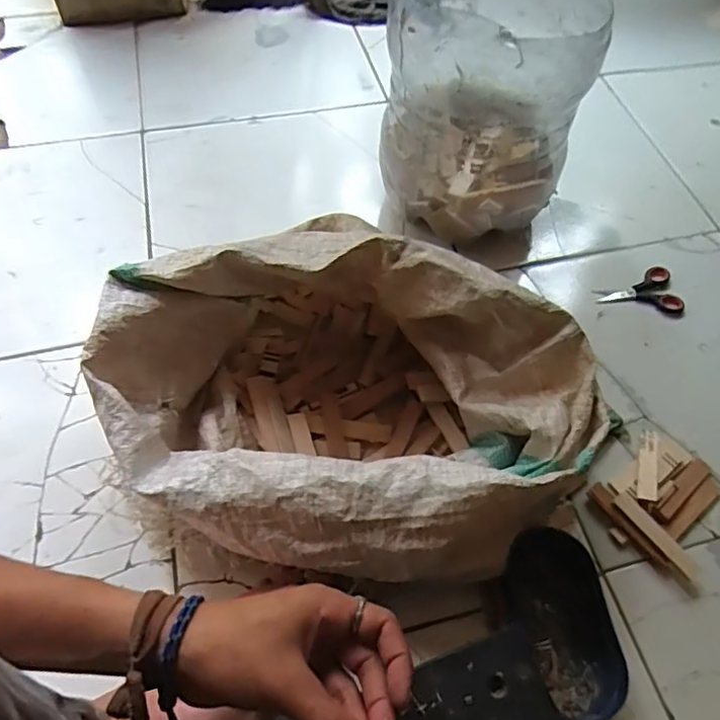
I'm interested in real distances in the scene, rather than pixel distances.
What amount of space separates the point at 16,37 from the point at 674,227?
1.133m

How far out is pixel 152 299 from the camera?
0.557 metres

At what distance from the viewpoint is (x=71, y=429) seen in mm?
643

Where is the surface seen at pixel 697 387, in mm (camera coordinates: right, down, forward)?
(407, 33, 683)

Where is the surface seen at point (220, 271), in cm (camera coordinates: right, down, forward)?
(-13.0, -8.2, 55.4)

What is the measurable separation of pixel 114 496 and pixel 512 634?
411 mm

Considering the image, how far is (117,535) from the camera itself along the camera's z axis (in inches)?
23.07

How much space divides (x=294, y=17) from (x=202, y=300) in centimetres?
76.7

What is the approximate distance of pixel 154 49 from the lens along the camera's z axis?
1.032 m

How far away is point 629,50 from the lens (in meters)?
0.980

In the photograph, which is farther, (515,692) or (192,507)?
(192,507)

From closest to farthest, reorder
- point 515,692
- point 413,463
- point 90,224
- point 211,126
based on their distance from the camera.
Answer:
point 515,692, point 413,463, point 90,224, point 211,126

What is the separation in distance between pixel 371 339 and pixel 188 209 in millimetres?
353

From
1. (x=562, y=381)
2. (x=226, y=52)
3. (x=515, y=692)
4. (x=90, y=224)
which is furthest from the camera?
(x=226, y=52)

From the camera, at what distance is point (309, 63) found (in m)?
1.067

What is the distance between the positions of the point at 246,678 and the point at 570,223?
2.447 feet

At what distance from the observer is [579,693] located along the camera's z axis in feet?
1.638

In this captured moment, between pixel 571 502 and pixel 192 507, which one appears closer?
pixel 192 507

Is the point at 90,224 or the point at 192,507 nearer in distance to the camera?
the point at 192,507

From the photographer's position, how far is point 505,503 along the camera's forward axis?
461 mm

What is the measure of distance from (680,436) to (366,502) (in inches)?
15.75

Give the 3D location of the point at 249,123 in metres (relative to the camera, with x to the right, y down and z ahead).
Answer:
(-0.174, -0.378, 0.943)

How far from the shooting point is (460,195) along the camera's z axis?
73.0 centimetres
